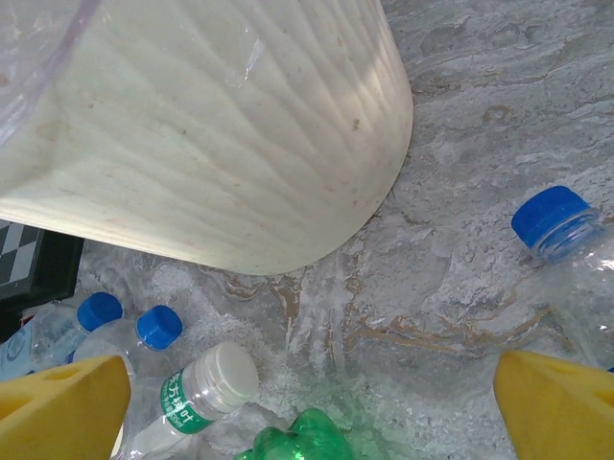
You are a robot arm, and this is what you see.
Were the blue-capped bottle at pixel (563, 230) swapped with the green bottle at pixel (314, 438), would the blue-capped bottle at pixel (563, 230) move toward the left side of the frame?
Yes

A curtain is raised over the photo from its bottom edge. Which of the green bottle at pixel (314, 438) or the blue-capped bottle at pixel (563, 230) gets covered first?
The green bottle

If this photo were flipped left to right, would the white cap at pixel (226, 374) appear to the right or left of the blue-capped bottle at pixel (563, 230)?
Right

